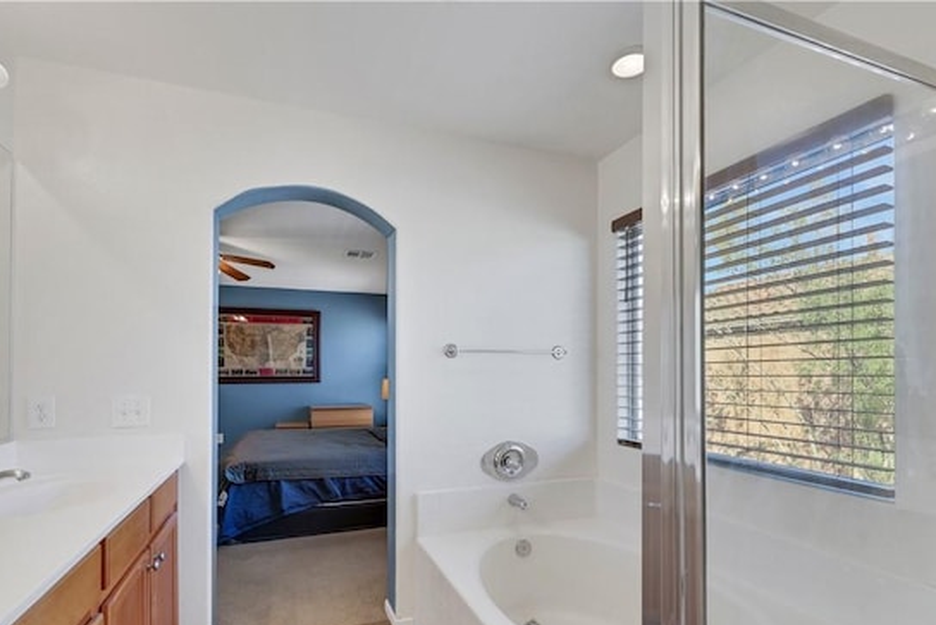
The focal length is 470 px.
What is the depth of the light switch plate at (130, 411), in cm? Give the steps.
Edge pixels: (111, 411), (150, 411)
Physical span ≈ 15.2 cm
Span in pixels = 150 − 111 = 39 px
Depth = focal length × physical span ÷ span in pixels = 470 × 15.2 ÷ 39 = 183.2 cm
